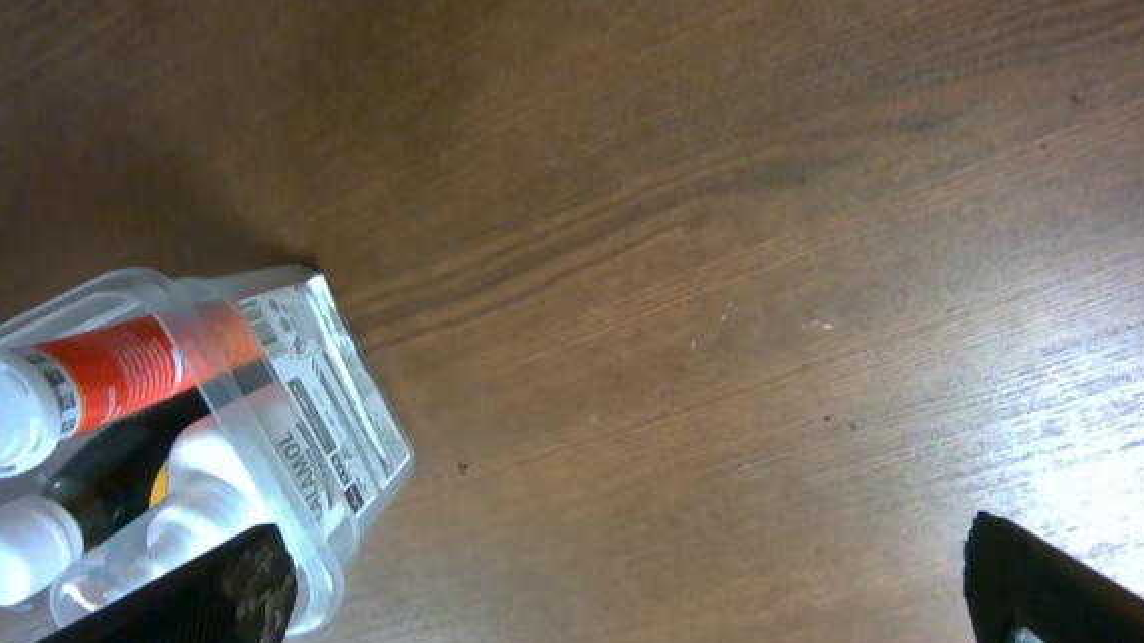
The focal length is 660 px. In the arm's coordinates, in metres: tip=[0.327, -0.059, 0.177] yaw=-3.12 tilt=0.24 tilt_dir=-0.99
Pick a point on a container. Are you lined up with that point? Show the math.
Container: at (272, 304)
Where the gripper would land: (664, 308)
Gap right in the picture ~ -0.149 m
Gap up in the picture ~ 0.006 m
Picture right, in the arm's axes = (cos(yaw), sin(yaw)) = (cos(-3.12), sin(-3.12)) = (-1.000, -0.022)
Picture up, in the arm's axes = (-sin(yaw), cos(yaw)) = (0.022, -1.000)
Move = gap right * picture right + gap up * picture up = -0.149 * (-1.000, -0.022) + 0.006 * (0.022, -1.000) = (0.149, -0.003) m
New position = tip + move = (0.327, -0.059) + (0.149, -0.003) = (0.476, -0.062) m
Length of the move = sqrt(0.149**2 + (-0.003)**2) = 0.149 m
Lined up (within 0.02 m)? 0.149 >= 0.02, so no
